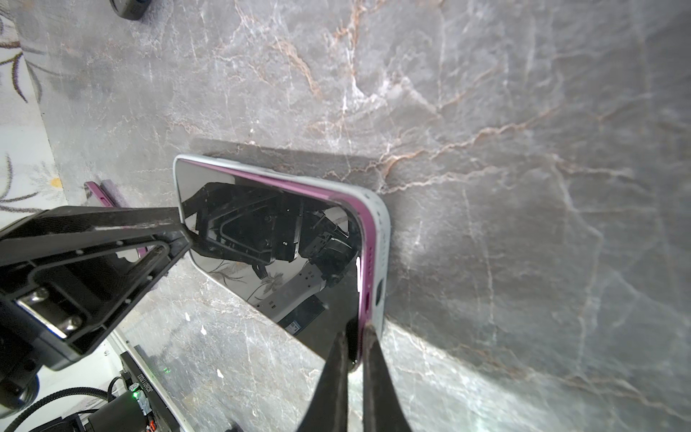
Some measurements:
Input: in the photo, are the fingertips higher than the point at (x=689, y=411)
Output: Yes.
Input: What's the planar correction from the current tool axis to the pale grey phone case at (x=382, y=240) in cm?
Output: Right: 1.2 centimeters / up: 3.6 centimeters.
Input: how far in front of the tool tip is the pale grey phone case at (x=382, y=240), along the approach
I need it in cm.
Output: ~1.4 centimeters.
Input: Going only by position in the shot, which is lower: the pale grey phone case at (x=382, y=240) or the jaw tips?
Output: The jaw tips.
